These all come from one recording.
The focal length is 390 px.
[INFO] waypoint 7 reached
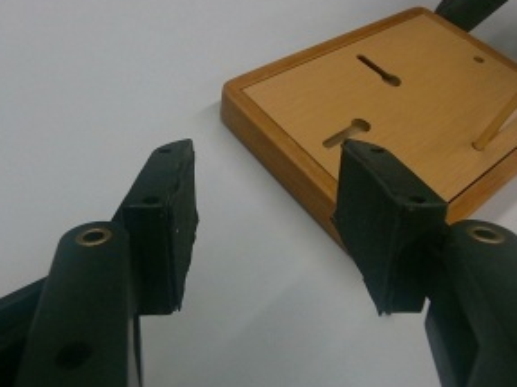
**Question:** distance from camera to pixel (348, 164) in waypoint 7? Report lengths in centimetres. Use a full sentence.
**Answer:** Looking through the camera, pixel (348, 164) in waypoint 7 is about 10.5 cm away.

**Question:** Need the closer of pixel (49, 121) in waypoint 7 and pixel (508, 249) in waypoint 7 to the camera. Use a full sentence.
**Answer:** Depth-wise, of pixel (49, 121) in waypoint 7 and pixel (508, 249) in waypoint 7, the nearer is pixel (508, 249) in waypoint 7.

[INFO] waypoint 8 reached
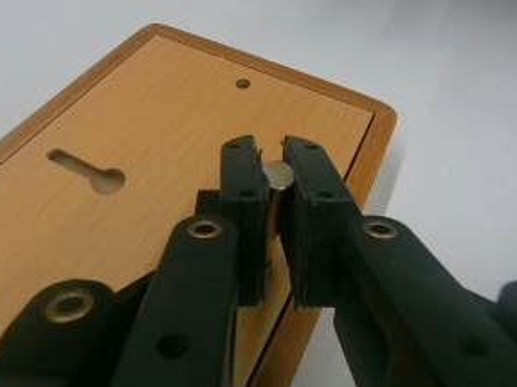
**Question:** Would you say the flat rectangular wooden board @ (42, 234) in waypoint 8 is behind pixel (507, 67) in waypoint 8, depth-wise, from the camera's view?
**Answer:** no

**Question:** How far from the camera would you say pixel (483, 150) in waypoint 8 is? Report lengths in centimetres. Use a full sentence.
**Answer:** Looking through the camera, pixel (483, 150) in waypoint 8 is about 19.4 cm away.

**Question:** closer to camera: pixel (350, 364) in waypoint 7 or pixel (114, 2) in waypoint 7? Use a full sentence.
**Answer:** The nearer to the camera, of pixel (350, 364) in waypoint 7 and pixel (114, 2) in waypoint 7, is pixel (350, 364) in waypoint 7.

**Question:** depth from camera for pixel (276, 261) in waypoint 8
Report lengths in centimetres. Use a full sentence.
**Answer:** In camera coordinates, pixel (276, 261) in waypoint 8 has a depth of 11.7 cm.

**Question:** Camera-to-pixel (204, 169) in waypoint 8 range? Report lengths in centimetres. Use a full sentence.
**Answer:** From where the picture was taken, pixel (204, 169) in waypoint 8 is about 13.7 cm away.

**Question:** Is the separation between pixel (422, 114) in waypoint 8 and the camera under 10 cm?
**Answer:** no

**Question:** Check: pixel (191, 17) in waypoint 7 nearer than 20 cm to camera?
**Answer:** no

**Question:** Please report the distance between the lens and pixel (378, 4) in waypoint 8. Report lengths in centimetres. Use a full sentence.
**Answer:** The image puts pixel (378, 4) in waypoint 8 at a depth of 27.2 cm.

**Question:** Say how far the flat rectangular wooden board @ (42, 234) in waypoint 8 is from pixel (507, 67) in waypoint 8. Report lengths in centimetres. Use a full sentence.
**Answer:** Measured point to point, the flat rectangular wooden board @ (42, 234) in waypoint 8 and pixel (507, 67) in waypoint 8 are 26.2 cm apart.

